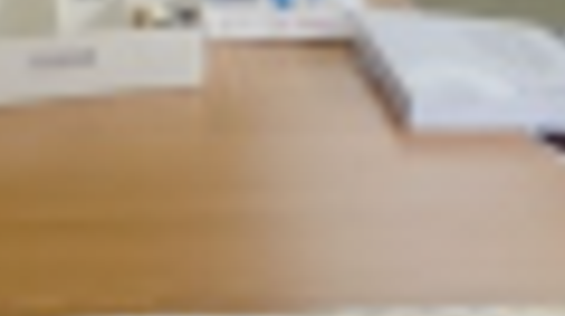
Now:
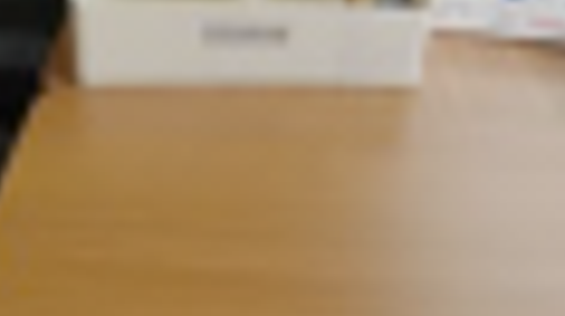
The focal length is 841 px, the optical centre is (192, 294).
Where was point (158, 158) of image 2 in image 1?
[3, 156]
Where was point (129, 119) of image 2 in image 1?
out of view
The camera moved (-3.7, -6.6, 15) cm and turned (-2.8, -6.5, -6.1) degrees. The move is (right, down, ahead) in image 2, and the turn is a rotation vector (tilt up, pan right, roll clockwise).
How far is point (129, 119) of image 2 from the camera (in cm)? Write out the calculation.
In image 1: out of view, so can't triangulate
Depth ≈ 46.7 cm
